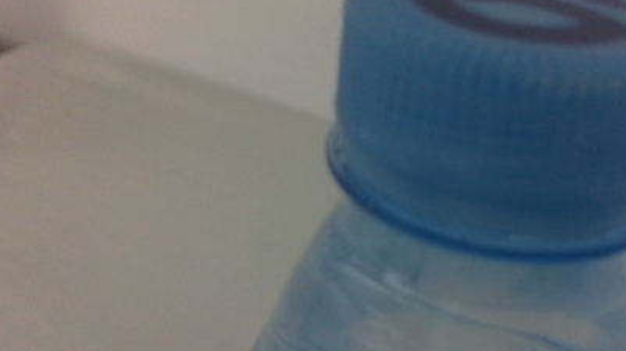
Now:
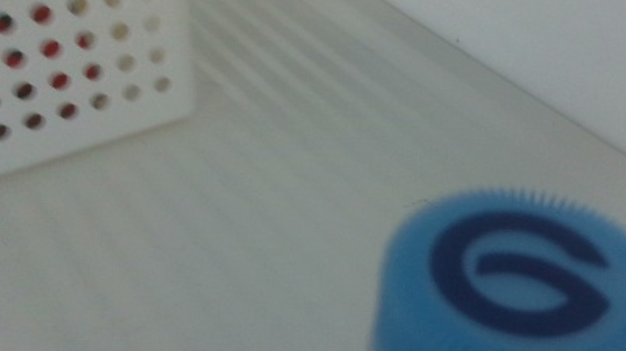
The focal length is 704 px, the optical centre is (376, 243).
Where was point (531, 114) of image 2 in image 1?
[251, 131]
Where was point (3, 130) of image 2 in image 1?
out of view
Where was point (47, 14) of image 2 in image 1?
out of view
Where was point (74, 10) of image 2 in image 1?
out of view
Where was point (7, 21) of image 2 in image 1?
out of view
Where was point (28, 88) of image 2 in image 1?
out of view
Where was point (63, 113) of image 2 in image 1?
out of view
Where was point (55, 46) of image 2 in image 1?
out of view
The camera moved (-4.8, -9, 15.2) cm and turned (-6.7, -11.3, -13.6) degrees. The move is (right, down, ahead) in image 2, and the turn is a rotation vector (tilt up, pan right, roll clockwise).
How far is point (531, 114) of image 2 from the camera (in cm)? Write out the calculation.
In image 1: (251, 131)
Lens distortion: small
Corrected for the turn = (251, 131) rotated by (6.7, 11.3, 13.6) degrees = (429, 36)
Disparity in x = 429 - 531 = -102 px
Pixels from centre = 429 - 376 = 53 px
Depth = (focal length · move right - pixels from centre · move ahead) / disparity = (704 · (-4.8) - 53 · 15.2) / (-102) = (-3379.2 - 805.6) / (-102) = -4184.8 / (-102) = 41.0 cm
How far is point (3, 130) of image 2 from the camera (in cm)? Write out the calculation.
In image 1: out of view, so can't triangulate
Estimated depth ≈ 32.2 cm
